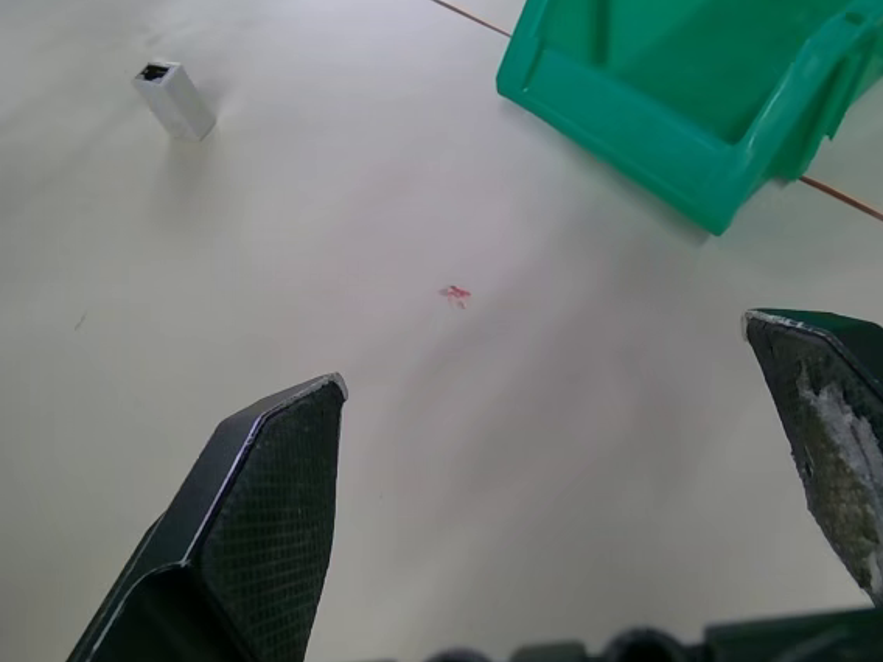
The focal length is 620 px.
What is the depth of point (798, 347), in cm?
8.3
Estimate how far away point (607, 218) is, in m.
0.248
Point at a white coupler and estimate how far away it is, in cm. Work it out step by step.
Location: (176, 100)
Opposite edges: (154, 116), (195, 87)
Span in pixels = sqrt((195 - 154)**2 + (116 - 87)**2) = 50 px
True span ~ 2.6 cm
Depth = focal length * true span / span in pixels = 620 * 2.6 / 50 = 32.2 cm
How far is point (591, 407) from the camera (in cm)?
20.6
